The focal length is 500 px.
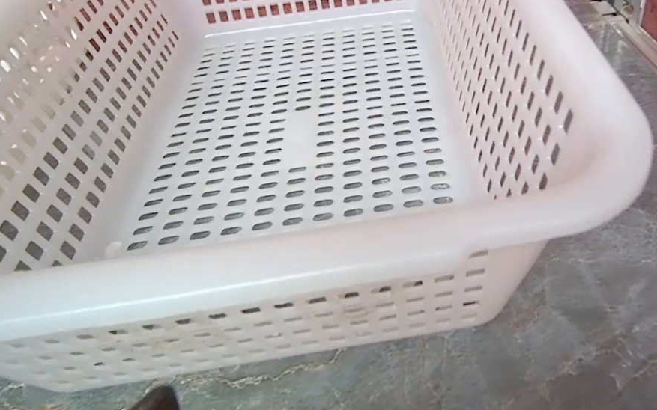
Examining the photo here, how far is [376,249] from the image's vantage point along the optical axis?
0.409ft

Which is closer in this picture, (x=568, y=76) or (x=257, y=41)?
(x=568, y=76)

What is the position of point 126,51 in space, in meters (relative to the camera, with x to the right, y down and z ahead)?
(-0.127, -0.095, 0.346)

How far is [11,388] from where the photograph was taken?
0.250m

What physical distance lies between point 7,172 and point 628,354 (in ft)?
0.891

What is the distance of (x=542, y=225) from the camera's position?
11.8 centimetres

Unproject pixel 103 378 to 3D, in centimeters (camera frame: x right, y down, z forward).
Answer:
(-8.1, 5.9, 22.0)

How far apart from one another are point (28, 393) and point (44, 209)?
0.072m

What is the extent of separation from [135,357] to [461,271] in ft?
0.391

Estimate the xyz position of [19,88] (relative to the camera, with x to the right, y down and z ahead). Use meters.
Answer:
(-0.140, -0.053, 0.259)

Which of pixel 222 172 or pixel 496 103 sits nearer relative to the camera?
pixel 496 103

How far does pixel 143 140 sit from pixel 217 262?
0.229 m

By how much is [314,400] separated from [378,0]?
302mm

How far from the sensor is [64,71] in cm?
29.0

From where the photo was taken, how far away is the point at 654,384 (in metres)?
0.187

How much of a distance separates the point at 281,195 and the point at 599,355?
174mm

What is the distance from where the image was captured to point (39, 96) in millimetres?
270

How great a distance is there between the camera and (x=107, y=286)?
5.22 inches

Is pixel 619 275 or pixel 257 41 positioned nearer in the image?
pixel 619 275

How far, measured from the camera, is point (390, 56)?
0.368 metres

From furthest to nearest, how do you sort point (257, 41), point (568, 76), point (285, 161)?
point (257, 41), point (285, 161), point (568, 76)

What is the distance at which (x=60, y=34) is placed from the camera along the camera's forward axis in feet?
0.961

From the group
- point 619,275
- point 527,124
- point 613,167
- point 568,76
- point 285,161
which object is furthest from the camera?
point 285,161
